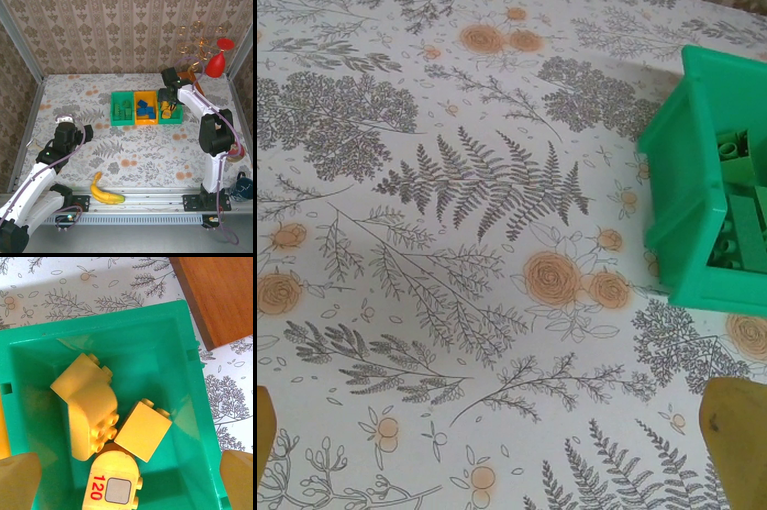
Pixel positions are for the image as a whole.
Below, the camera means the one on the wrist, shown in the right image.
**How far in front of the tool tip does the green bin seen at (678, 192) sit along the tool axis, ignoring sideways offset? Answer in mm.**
215 mm

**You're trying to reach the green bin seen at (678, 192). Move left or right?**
right

